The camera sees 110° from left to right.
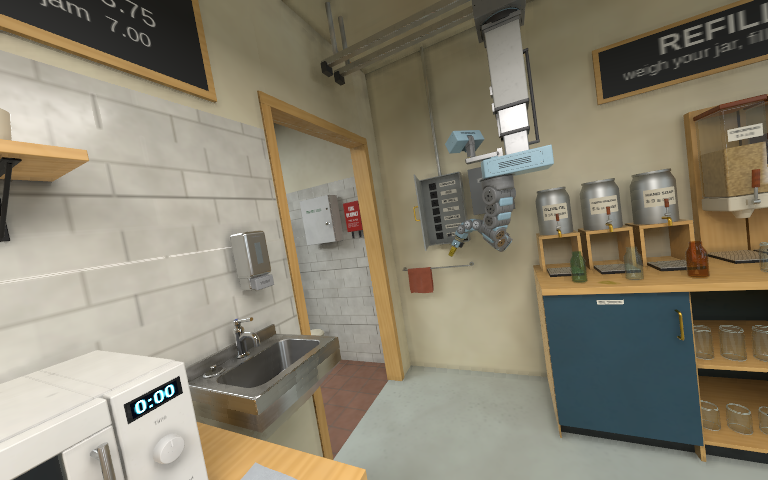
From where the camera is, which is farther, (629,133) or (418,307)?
(418,307)

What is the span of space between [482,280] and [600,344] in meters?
0.920

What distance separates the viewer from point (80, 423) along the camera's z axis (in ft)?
1.321

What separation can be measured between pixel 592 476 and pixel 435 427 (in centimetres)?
83.8

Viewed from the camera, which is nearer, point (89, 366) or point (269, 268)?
point (89, 366)

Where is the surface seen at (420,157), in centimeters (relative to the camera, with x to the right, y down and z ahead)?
(31.7, -71.6, 237.1)

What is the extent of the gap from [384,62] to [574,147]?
1.659 meters

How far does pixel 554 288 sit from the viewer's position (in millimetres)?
1489

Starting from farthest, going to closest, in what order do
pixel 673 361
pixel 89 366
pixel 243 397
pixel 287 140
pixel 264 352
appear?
1. pixel 287 140
2. pixel 673 361
3. pixel 264 352
4. pixel 243 397
5. pixel 89 366

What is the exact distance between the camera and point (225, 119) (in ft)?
3.847

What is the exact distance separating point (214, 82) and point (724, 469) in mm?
2903

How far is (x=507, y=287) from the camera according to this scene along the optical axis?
2.200m

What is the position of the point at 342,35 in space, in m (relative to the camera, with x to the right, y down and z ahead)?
(-0.270, -1.332, 1.779)

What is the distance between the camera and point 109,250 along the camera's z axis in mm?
789

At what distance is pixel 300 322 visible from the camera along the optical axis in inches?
55.48

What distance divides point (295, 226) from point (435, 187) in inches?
64.48

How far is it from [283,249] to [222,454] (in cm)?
86.3

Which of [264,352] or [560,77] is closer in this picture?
[264,352]

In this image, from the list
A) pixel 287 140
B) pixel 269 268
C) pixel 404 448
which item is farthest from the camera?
pixel 287 140

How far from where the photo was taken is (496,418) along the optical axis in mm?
1817

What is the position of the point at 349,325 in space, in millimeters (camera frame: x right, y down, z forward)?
(-367, 909, 2902)

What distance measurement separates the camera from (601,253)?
6.283 feet

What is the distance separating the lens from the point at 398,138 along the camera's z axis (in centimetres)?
243.4
